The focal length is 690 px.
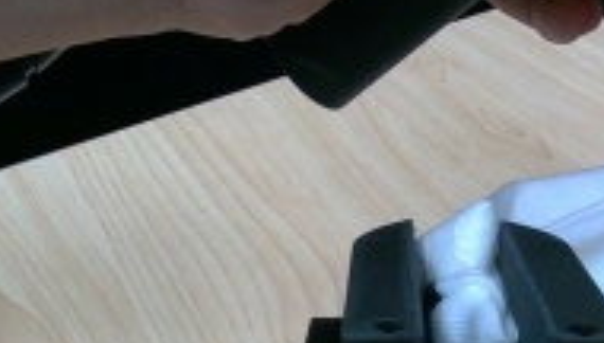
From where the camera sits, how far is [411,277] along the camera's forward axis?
0.09m

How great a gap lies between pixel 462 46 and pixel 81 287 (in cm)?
30.1

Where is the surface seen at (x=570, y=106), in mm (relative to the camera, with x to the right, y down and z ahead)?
(167, -41, 416)

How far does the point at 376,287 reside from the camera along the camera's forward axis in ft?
0.29

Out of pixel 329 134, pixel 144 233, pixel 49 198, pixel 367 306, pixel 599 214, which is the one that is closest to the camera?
pixel 367 306

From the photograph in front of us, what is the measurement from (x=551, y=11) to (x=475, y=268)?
0.06 metres

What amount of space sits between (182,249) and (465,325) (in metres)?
0.27

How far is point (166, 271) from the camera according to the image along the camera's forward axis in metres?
0.33

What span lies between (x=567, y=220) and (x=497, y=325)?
0.182ft

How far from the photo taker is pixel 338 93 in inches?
5.56

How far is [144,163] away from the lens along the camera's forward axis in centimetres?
40.1

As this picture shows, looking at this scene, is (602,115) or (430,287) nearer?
(430,287)

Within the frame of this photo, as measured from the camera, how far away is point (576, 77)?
1.451 ft

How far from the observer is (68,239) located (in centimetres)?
35.4

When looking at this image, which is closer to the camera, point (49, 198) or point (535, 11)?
point (535, 11)

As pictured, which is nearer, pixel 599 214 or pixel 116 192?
pixel 599 214

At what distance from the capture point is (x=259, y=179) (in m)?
0.38

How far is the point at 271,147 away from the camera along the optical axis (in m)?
0.40

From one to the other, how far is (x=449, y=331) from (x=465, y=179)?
0.29 meters

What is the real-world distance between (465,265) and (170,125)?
348 mm

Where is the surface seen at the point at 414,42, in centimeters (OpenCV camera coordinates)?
(2.2, -2.5, 13.4)

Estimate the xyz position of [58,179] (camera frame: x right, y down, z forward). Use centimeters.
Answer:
(-13.0, 0.5, 39.4)

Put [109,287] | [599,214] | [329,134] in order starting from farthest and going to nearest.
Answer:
[329,134] → [109,287] → [599,214]
